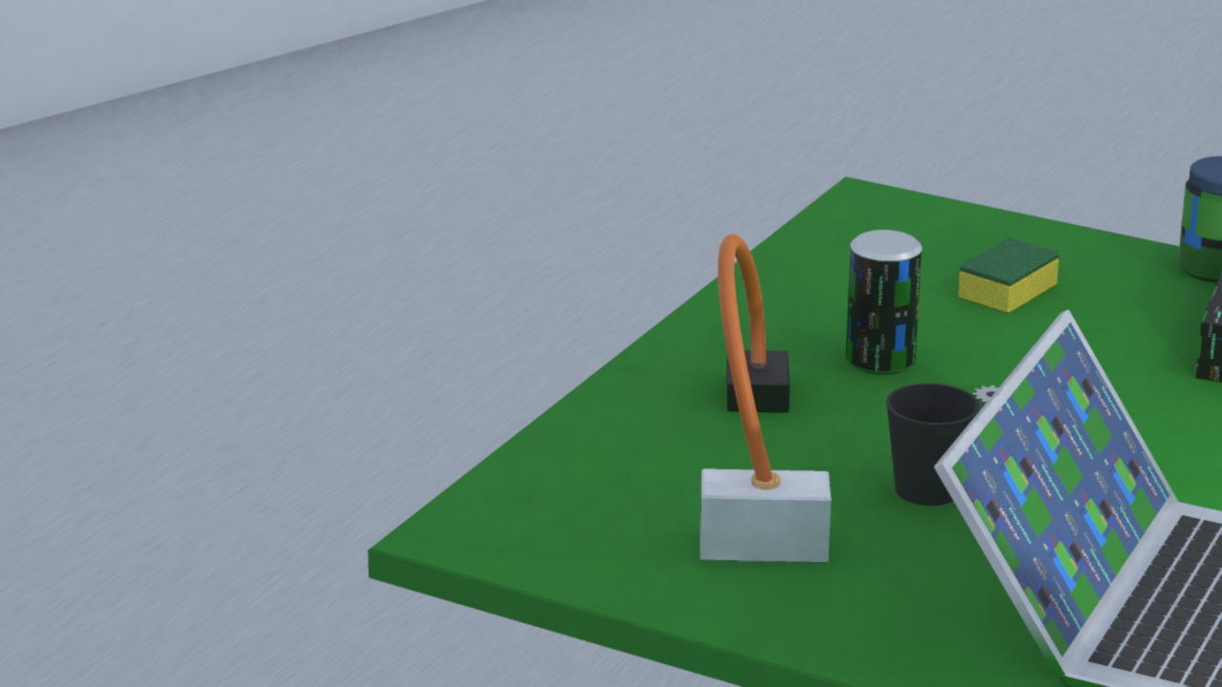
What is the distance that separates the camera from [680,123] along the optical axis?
18.598 feet

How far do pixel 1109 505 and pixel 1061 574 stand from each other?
12.9cm

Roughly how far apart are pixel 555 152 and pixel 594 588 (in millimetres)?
3072

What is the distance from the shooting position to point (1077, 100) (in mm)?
5794

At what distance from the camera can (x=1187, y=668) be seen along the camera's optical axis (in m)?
2.384

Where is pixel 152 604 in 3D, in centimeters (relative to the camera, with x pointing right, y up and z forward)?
(-60.6, -34.5, 407.5)

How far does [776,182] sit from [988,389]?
2.615m

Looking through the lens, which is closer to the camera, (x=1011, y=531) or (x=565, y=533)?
(x=1011, y=531)

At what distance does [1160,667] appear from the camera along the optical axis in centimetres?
238.5

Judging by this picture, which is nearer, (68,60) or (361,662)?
(361,662)

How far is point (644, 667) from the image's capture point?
394.2cm

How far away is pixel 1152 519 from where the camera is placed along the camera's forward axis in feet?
8.477

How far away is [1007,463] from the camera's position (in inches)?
95.63

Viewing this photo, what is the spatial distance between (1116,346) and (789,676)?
2.240ft

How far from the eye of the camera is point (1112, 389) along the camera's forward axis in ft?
8.583

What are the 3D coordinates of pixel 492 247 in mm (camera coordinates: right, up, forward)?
(-198, 160, 5147)

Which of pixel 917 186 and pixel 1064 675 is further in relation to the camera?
pixel 917 186
